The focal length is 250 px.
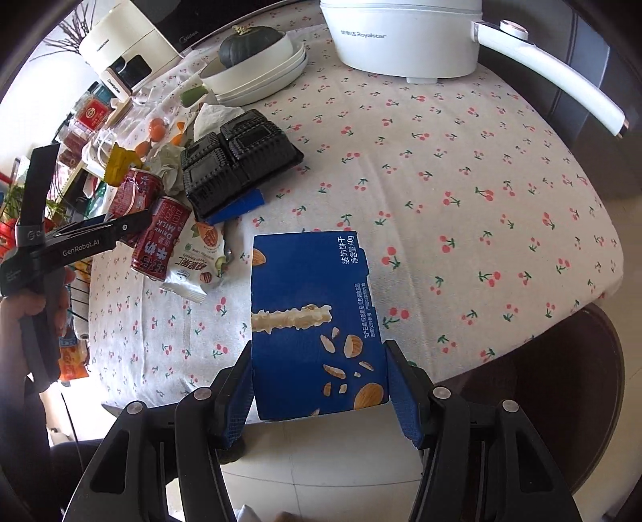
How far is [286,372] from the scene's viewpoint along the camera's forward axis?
0.101 meters

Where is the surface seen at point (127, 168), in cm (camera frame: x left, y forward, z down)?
(24.5, 21.2, -14.3)

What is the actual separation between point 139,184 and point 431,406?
304 mm

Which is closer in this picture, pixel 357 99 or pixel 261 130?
pixel 261 130

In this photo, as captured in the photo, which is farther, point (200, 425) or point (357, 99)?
point (357, 99)

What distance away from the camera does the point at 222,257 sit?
0.708 feet

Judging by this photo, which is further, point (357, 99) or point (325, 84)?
point (325, 84)

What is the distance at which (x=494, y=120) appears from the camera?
181 millimetres

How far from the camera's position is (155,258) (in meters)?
0.213

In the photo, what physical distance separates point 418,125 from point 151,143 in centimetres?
48.6

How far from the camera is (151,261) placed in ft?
0.691

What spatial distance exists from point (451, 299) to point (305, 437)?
0.456 m

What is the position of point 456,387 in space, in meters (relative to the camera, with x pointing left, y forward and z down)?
(-0.105, 0.161, 0.082)

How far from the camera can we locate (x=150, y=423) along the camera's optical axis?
0.198 ft

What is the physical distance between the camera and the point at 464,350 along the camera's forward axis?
0.140 metres

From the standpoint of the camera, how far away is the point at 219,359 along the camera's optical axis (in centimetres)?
20.0

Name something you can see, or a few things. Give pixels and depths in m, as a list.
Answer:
- blue biscuit box (313, 321): 0.109 m

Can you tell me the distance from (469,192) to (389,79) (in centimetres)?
20.6
